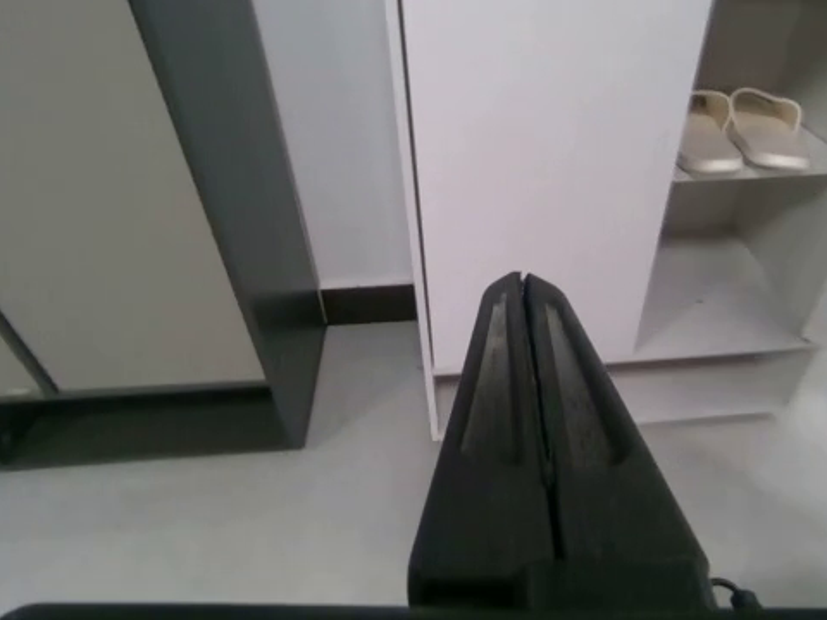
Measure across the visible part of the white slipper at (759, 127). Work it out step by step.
True size: about 7.7 cm
Endpoints: (729, 125), (800, 131)
Apparent size = sqrt((800 - 729)^2 + (131 - 125)^2) = 71 px
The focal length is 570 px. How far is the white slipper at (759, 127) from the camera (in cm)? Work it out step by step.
Distance from the camera = focal length * true size / apparent size = 570 * 7.7 / 71 = 61.8 cm
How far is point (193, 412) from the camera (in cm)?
72.8
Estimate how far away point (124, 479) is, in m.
0.677
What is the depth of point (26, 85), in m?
0.409
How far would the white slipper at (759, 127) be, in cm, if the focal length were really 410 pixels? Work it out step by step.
Distance from the camera = focal length * true size / apparent size = 410 * 7.7 / 71 = 44.5 cm
